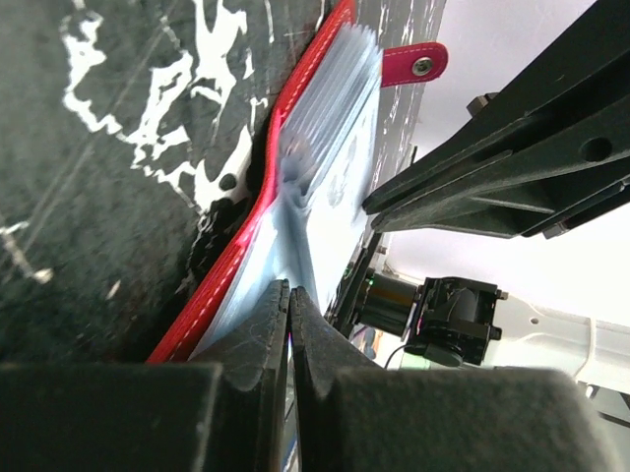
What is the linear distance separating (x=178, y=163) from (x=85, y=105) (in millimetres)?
28

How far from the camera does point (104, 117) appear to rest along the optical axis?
64 mm

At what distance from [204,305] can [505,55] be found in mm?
562

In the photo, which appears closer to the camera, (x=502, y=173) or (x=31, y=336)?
(x=31, y=336)

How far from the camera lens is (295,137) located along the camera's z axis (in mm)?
125

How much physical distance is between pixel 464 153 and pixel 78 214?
5.65 inches

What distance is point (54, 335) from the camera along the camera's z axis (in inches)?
2.65

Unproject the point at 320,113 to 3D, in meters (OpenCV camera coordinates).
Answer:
(0.002, -0.037, 0.129)

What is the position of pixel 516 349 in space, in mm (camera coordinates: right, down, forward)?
(197, 112, 423)

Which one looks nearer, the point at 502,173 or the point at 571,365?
the point at 502,173

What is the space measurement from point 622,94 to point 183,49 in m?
0.155

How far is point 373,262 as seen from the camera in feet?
1.753

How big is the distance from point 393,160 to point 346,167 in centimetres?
34.5

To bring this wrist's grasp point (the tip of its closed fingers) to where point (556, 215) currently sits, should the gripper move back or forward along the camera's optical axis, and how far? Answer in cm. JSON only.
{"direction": "forward", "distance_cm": 4.6}

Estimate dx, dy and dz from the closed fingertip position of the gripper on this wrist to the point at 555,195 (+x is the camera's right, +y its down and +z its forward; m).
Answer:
(0.113, -0.037, 0.038)

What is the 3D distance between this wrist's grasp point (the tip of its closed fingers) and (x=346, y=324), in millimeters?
290

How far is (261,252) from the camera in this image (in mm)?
118

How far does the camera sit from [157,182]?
0.082 metres

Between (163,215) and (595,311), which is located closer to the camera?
(163,215)

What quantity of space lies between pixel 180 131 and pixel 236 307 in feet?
0.161

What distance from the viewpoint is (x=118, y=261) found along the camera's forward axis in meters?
0.078

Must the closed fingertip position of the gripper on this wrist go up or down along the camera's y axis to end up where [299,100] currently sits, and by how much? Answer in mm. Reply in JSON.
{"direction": "up", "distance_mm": 61}

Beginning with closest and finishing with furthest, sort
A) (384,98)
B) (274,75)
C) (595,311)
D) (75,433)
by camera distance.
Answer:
(75,433) → (274,75) → (384,98) → (595,311)

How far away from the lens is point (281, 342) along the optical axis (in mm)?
97

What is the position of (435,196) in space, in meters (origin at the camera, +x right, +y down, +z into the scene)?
(0.048, -0.016, 0.174)

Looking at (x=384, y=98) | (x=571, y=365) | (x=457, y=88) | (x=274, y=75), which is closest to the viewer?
(x=274, y=75)

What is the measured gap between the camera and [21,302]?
5.9 cm
